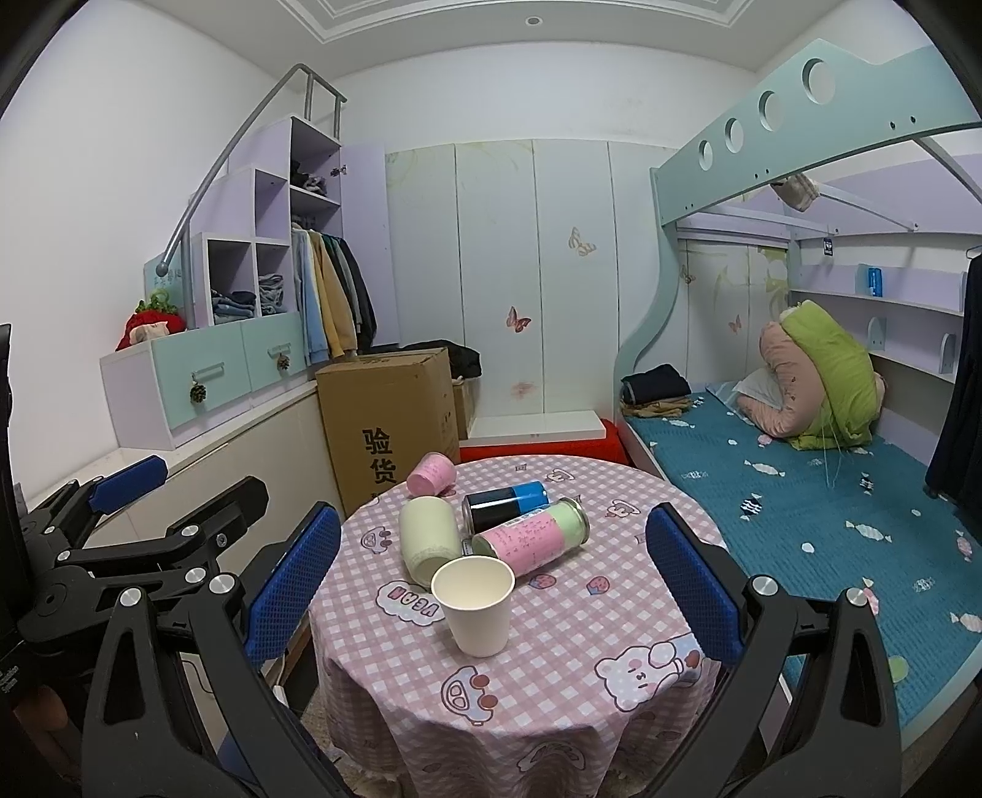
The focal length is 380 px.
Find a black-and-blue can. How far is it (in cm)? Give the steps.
Pixel: (485, 511)
Edges: (463, 517), (546, 491)
Apparent size = √((546 − 463)² + (517 − 491)²) = 87 px
Real size ≈ 11.6 cm
Distance from the camera = focal length × real size ÷ apparent size = 380 × 11.6 ÷ 87 = 50.7 cm
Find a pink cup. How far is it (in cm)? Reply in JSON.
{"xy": [434, 475], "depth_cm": 61.5}
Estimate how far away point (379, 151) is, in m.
1.601
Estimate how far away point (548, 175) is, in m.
1.655
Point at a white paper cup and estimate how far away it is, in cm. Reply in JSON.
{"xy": [472, 588], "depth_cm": 33.0}
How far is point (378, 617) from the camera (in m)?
0.363
